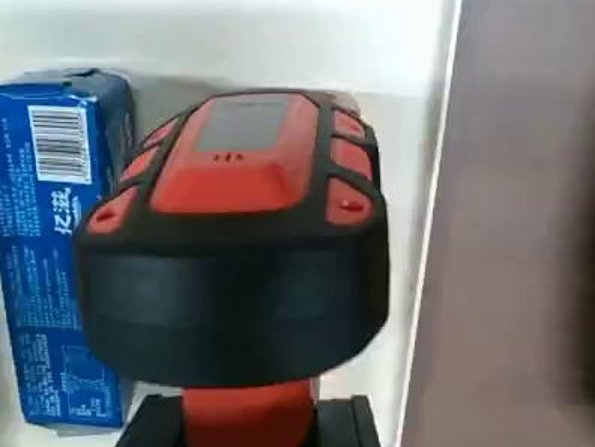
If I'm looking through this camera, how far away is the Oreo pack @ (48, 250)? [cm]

It's roughly 26.7 cm from the lens.

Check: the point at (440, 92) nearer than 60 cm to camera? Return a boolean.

True

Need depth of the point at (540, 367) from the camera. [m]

0.353 m from the camera.

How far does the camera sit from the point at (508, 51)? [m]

Approximately 0.287 m.

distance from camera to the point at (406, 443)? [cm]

It's 37.6 cm away.

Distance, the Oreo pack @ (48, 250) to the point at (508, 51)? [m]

0.239 m or so.

